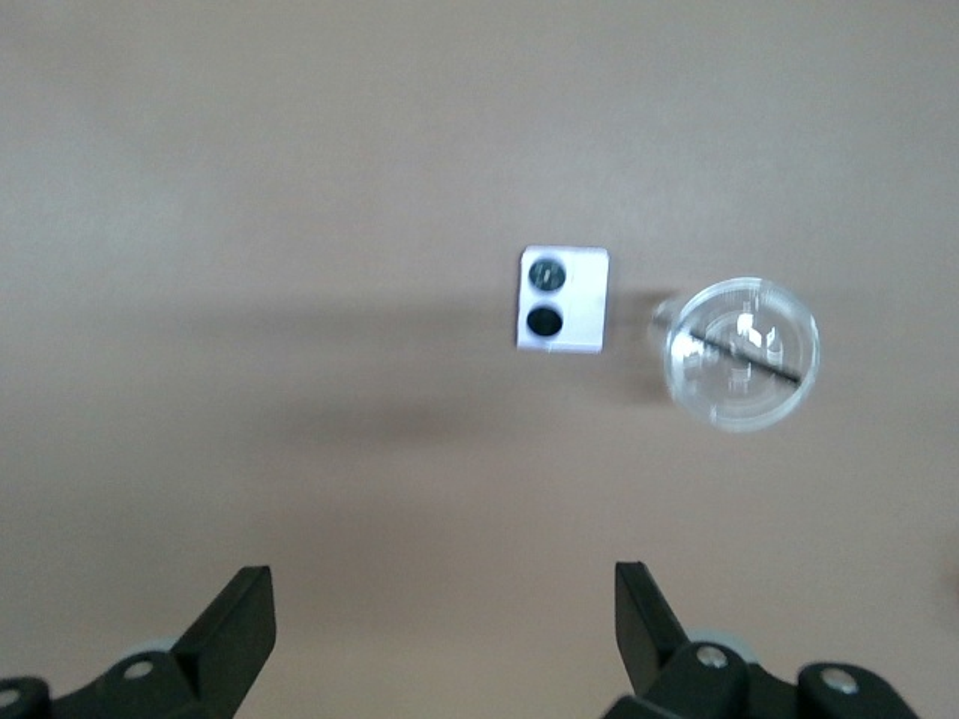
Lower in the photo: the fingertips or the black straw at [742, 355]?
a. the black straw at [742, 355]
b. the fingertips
b
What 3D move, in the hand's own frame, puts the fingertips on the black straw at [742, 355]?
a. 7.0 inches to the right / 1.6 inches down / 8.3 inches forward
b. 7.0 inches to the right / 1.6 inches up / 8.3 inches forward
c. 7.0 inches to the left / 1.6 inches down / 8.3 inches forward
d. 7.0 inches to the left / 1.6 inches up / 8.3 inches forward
b
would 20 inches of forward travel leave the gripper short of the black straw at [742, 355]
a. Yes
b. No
b
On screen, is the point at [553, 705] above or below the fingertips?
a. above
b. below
b
